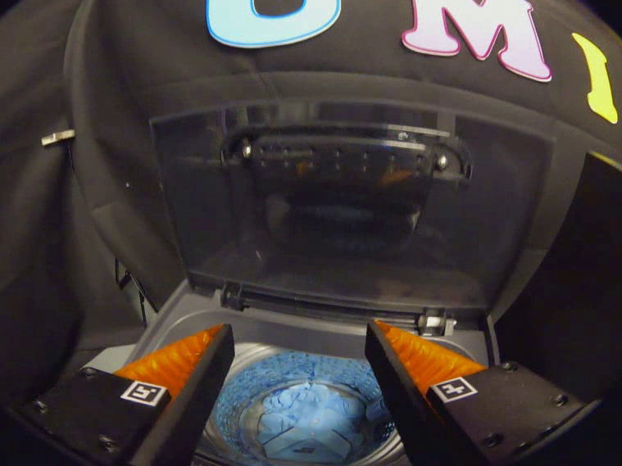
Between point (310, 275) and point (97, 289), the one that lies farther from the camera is point (97, 289).
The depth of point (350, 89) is 41.0cm.
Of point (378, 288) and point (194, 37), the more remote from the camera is point (194, 37).
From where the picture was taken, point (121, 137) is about 52.9cm away.
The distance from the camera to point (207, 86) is 43.8cm.
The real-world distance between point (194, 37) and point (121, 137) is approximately 35.2cm.
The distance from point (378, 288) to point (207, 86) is 52.2cm.
